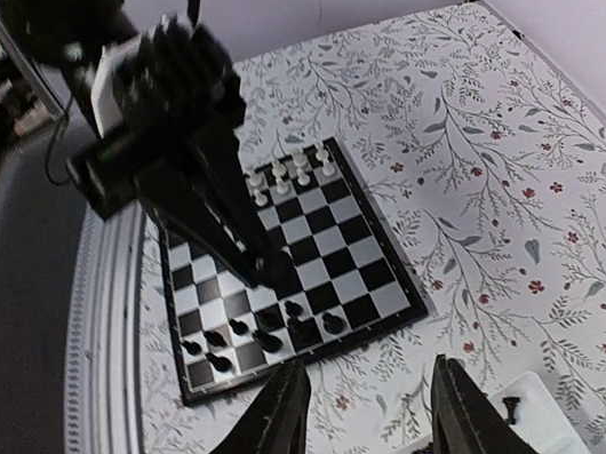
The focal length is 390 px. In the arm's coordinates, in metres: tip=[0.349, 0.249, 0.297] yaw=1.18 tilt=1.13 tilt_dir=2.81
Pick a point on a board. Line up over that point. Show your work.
Board: at (349, 275)
Where the gripper would land: (405, 425)
Gap right in the image ≈ -0.051 m
Gap up in the image ≈ 0.162 m
Image right, in the arm's axes = (cos(yaw), sin(yaw)) = (cos(1.18), sin(1.18)) = (0.381, 0.925)
Image up, in the arm's axes = (-sin(yaw), cos(yaw)) = (-0.925, 0.381)
Move = gap right * image right + gap up * image up = -0.051 * (0.381, 0.925) + 0.162 * (-0.925, 0.381) = (-0.169, 0.015) m
Goal = tip + move = (0.349, 0.249) + (-0.169, 0.015) = (0.180, 0.264) m
Length of the move = sqrt((-0.169)^2 + 0.015^2) = 0.170 m
Lined up already (within 0.02 m)? 0.170 >= 0.02, so no
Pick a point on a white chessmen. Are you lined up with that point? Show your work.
White chessmen: at (264, 200)
Where the gripper would land: (405, 425)
Gap right in the image ≈ -0.161 m
Gap up in the image ≈ 0.271 m
Image right, in the arm's axes = (cos(yaw), sin(yaw)) = (cos(1.18), sin(1.18)) = (0.381, 0.925)
Image up, in the arm's axes = (-sin(yaw), cos(yaw)) = (-0.925, 0.381)
Move = gap right * image right + gap up * image up = -0.161 * (0.381, 0.925) + 0.271 * (-0.925, 0.381) = (-0.312, -0.046) m
Goal = tip + move = (0.349, 0.249) + (-0.312, -0.046) = (0.037, 0.203) m
Length of the move = sqrt((-0.312)^2 + (-0.046)^2) = 0.315 m
Lined up (within 0.02 m)? 0.315 >= 0.02, so no
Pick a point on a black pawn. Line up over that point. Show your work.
Black pawn: at (221, 364)
Where the gripper would land: (405, 425)
Gap right in the image ≈ -0.184 m
Gap up in the image ≈ 0.059 m
Image right, in the arm's axes = (cos(yaw), sin(yaw)) = (cos(1.18), sin(1.18)) = (0.381, 0.925)
Image up, in the arm's axes = (-sin(yaw), cos(yaw)) = (-0.925, 0.381)
Move = gap right * image right + gap up * image up = -0.184 * (0.381, 0.925) + 0.059 * (-0.925, 0.381) = (-0.125, -0.148) m
Goal = tip + move = (0.349, 0.249) + (-0.125, -0.148) = (0.224, 0.101) m
Length of the move = sqrt((-0.125)^2 + (-0.148)^2) = 0.194 m
Lined up already (within 0.02 m)? 0.194 >= 0.02, so no
